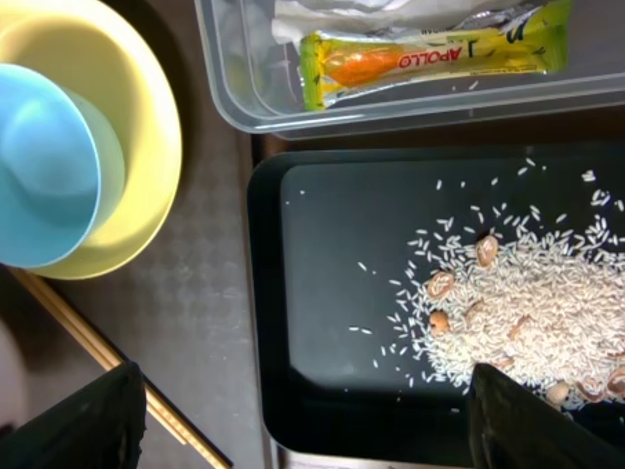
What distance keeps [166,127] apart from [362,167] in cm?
12.5

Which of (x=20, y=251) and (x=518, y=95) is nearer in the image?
(x=518, y=95)

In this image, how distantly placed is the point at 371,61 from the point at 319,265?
0.127 meters

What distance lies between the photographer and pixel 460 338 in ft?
0.927

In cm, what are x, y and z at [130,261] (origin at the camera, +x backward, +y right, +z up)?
(-31.4, -13.0, -1.9)

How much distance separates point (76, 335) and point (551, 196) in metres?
0.339

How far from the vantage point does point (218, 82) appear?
0.178 metres

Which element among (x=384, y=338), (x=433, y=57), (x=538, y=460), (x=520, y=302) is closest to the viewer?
(x=538, y=460)

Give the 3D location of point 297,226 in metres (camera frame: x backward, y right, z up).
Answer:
(-0.290, -0.010, 0.005)

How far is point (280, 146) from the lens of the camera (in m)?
0.280

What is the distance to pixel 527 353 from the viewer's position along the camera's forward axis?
0.913ft

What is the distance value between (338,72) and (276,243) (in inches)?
4.36

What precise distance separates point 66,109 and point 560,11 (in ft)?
0.977

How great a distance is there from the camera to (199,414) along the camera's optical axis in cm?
33.1

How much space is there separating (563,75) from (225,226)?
215 mm

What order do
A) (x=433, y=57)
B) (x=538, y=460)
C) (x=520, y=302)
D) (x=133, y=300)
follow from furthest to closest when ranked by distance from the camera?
1. (x=133, y=300)
2. (x=520, y=302)
3. (x=433, y=57)
4. (x=538, y=460)

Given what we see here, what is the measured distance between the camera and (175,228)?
30.3 cm

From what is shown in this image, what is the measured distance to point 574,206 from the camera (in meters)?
0.259

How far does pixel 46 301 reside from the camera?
330 mm

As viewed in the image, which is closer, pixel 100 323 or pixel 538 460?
pixel 538 460

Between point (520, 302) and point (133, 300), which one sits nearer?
point (520, 302)

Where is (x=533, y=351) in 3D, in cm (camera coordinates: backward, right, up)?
(-27.7, 13.6, -7.2)

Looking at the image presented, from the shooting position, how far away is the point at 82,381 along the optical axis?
343 mm
